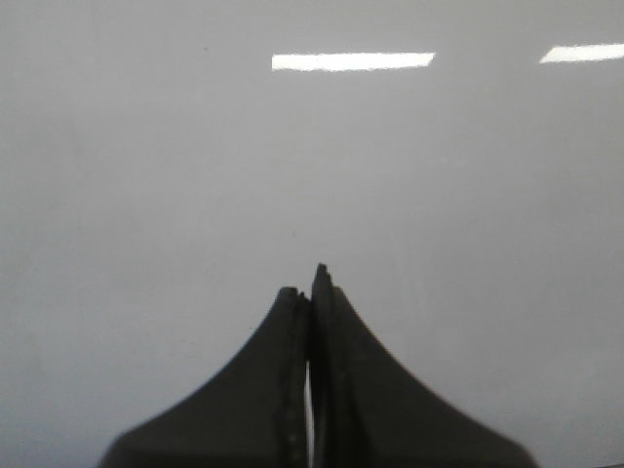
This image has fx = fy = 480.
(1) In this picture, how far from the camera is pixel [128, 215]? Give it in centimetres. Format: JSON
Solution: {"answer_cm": 29.1}
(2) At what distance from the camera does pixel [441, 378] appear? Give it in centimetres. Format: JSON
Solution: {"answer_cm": 35.1}
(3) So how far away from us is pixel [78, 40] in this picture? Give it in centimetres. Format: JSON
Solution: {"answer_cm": 26.3}
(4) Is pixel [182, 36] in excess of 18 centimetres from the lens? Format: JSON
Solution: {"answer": true}
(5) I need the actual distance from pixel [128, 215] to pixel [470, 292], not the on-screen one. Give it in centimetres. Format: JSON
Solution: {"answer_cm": 23.5}
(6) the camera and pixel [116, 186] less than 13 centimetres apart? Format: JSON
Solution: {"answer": false}
